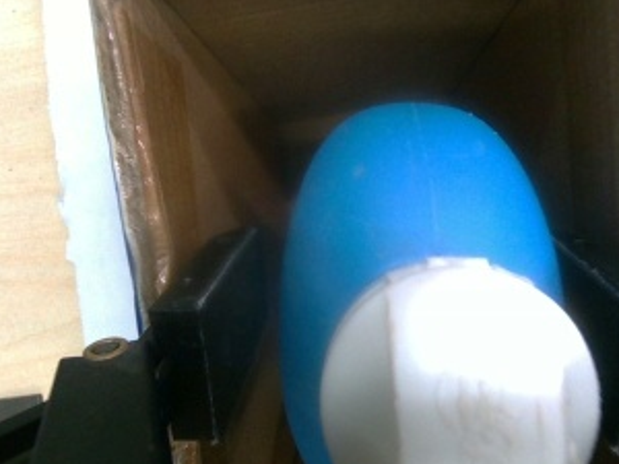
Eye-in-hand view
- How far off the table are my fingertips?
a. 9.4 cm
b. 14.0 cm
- b
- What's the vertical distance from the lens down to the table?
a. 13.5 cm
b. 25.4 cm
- b
